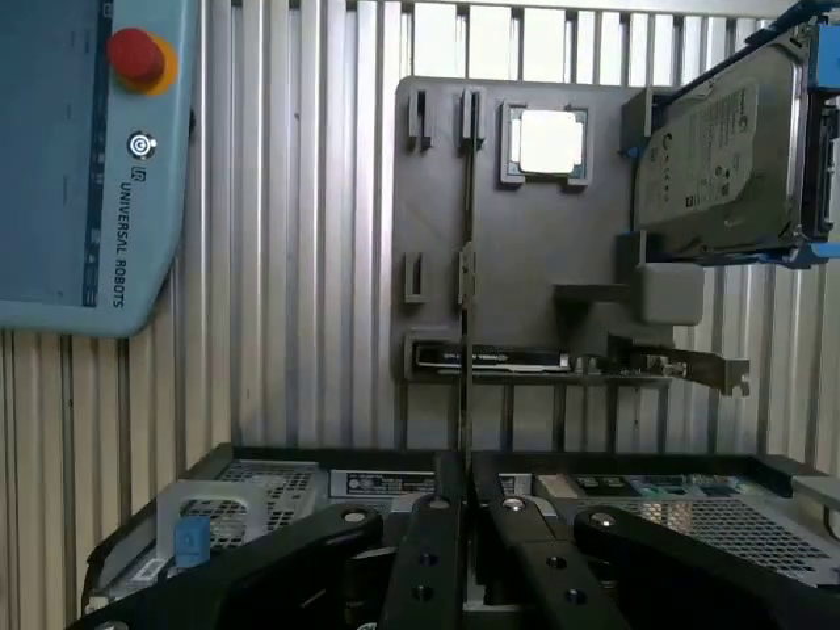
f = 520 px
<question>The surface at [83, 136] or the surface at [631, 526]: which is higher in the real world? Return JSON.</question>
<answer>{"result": "surface at [631, 526]"}</answer>
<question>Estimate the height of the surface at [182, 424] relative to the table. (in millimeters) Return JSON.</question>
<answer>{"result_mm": 0}</answer>
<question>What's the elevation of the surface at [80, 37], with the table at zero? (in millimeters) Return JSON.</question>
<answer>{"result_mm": 39}</answer>
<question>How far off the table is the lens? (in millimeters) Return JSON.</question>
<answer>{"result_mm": 376}</answer>
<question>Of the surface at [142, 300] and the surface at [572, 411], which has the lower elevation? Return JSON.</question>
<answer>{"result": "surface at [572, 411]"}</answer>
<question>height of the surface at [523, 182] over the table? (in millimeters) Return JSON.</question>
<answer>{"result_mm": 19}</answer>
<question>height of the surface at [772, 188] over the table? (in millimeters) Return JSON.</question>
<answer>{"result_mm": 144}</answer>
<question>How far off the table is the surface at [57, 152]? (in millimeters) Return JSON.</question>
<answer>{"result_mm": 35}</answer>
